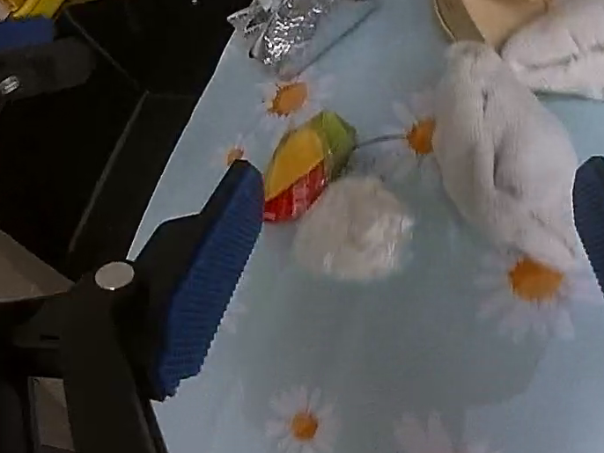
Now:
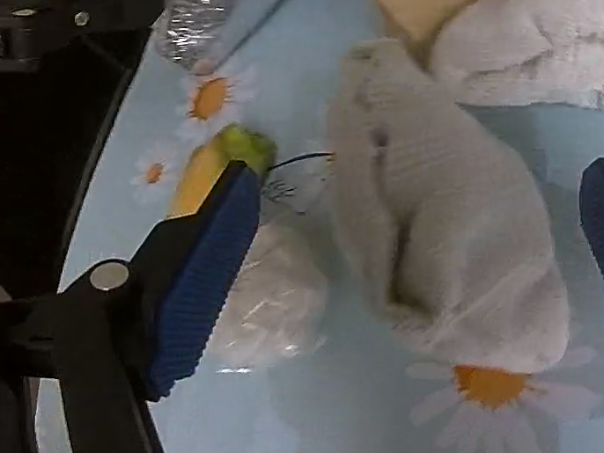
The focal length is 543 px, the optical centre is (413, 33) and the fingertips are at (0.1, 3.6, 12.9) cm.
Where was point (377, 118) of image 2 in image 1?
[483, 85]
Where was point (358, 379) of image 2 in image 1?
[434, 292]
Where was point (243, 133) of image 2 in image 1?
[335, 118]
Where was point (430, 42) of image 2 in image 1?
[500, 47]
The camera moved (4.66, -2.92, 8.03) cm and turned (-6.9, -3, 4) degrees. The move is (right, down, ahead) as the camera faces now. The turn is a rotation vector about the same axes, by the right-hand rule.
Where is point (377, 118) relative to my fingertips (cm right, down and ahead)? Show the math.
Same point in image 1: (483, 85)
Lens distortion: small
With the camera's turn undone = (483, 85) rotated by (6.9, 3, -4) degrees = (513, 14)
Disparity in x = 513 - 377 = 136 px
Pixels from centre = 513 - 413 = 100 px
Depth = (focal length · move right - pixels from centre · move ahead) / disparity = (543 · 4.66 - 100 · 8.03) / 136 = (2530.38 - 803) / 136 = 1727.38 / 136 = 12.7 cm
Right of the camera = (x - centre x) · depth / focal length = (377 - 413) · 12.7 / 543 = -0.8 cm
Down from the camera = (y - centre y) · depth / focal length = (118 - 33) · 12.7 / 543 = 2.0 cm
From the fingertips = (right, down, depth) - fingertips = (-0.8, 2.0, 12.7) - (0.1, 3.6, 12.9) = (-0.9, -1.6, -0.2) cm
Between the fingers? maybe
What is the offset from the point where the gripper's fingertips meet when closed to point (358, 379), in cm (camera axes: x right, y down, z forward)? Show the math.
Same point in image 1: (434, 292)
Lens distortion: too large to triangulate
Estimated depth ≈ 15.6 cm
Right of the camera ≈ -1.9 cm
Down from the camera ≈ 11.7 cm
From the fingertips = (right, down, depth) - fingertips = (-1.9, 11.7, 15.6) - (0.1, 3.6, 12.9) = (-2.0, 8.1, 2.7) cm
Between the fingers? no
